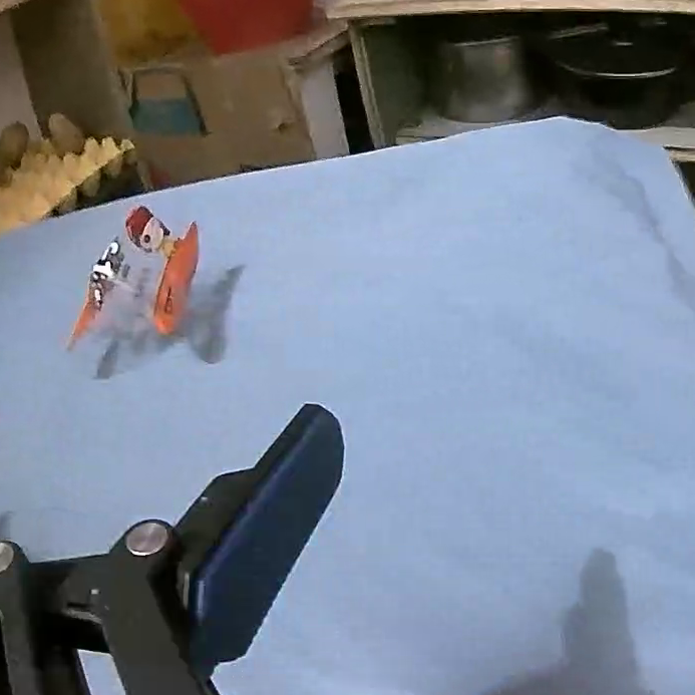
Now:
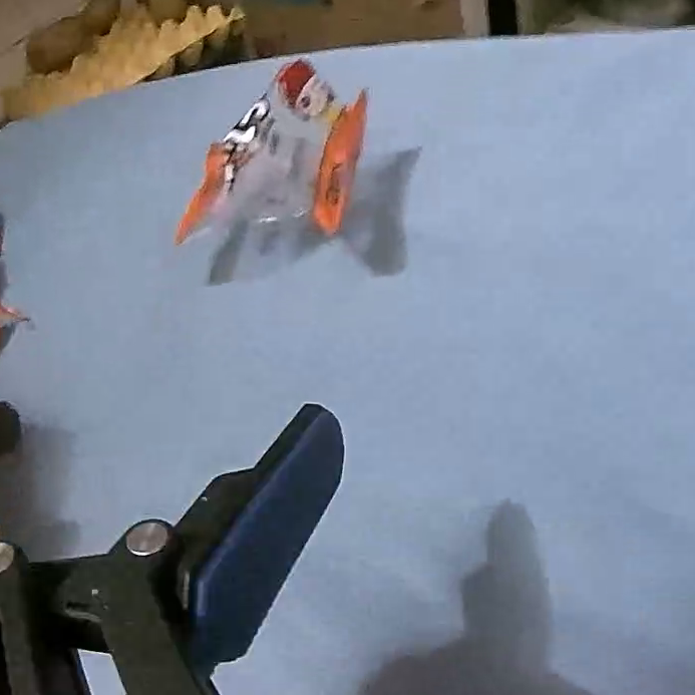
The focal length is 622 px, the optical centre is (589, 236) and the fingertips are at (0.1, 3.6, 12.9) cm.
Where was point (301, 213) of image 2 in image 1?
[152, 324]
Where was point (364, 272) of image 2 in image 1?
[203, 363]
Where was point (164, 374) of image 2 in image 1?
[68, 446]
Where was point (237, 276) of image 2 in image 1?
[116, 372]
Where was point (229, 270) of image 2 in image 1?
[111, 368]
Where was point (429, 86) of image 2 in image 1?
[251, 212]
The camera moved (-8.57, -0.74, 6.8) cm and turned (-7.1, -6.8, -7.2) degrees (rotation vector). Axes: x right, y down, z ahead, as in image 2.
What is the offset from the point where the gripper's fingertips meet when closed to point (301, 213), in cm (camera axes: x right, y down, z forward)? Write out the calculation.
Match in image 1: (152, 324)
Lens distortion: too large to triangulate
Depth ≈ 23.9 cm
Right of the camera ≈ -12.0 cm
Down from the camera ≈ -0.9 cm
From the fingertips = (right, down, depth) - fingertips = (-12.0, -0.9, 23.9) - (0.1, 3.6, 12.9) = (-12.1, -4.5, 11.0) cm
Between the fingers? no
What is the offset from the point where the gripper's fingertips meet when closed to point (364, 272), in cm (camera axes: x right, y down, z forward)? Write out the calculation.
Match in image 1: (203, 363)
Lens distortion: too large to triangulate
Depth ≈ 22.9 cm
Right of the camera ≈ -8.7 cm
Down from the camera ≈ 1.4 cm
From the fingertips = (right, down, depth) - fingertips = (-8.7, 1.4, 22.9) - (0.1, 3.6, 12.9) = (-8.8, -2.2, 10.0) cm
Between the fingers? no
